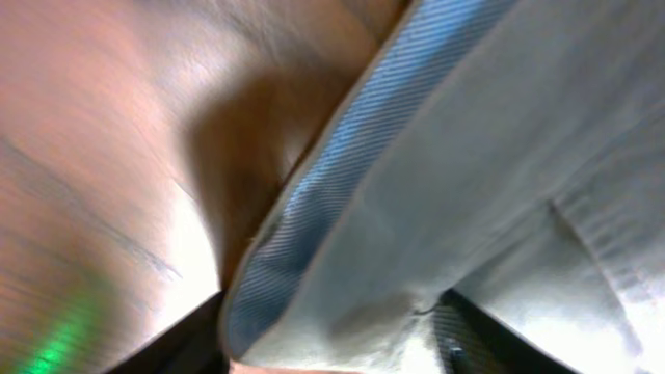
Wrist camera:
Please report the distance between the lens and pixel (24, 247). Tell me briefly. I'd say 3 in.
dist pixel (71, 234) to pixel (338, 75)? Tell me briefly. They're about 3 in apart.
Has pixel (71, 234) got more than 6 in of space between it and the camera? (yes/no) no
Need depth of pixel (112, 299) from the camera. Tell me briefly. Approximately 4 in.
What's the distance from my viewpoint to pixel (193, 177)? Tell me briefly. Around 3 in.
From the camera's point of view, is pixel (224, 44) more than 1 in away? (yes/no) yes
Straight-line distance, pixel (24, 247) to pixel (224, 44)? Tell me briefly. roughly 3 in
